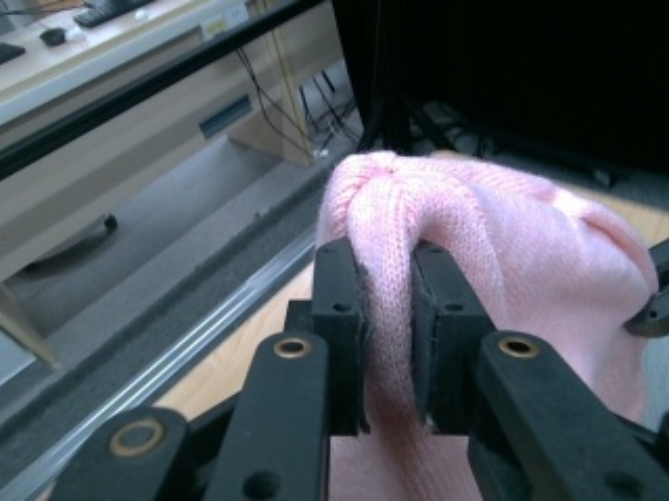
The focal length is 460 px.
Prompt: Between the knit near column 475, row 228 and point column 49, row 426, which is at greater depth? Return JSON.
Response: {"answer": "point column 49, row 426"}

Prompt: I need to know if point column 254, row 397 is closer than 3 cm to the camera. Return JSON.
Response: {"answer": false}

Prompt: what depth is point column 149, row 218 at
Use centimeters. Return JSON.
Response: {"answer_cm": 183.2}

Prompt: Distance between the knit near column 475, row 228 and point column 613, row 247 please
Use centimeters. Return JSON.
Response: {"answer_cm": 9.1}

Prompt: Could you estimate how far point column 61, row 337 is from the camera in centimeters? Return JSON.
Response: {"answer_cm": 146.5}

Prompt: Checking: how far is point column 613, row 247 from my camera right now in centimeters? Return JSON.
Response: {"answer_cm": 17.6}

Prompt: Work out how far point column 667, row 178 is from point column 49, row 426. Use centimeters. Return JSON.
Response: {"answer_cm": 197.6}

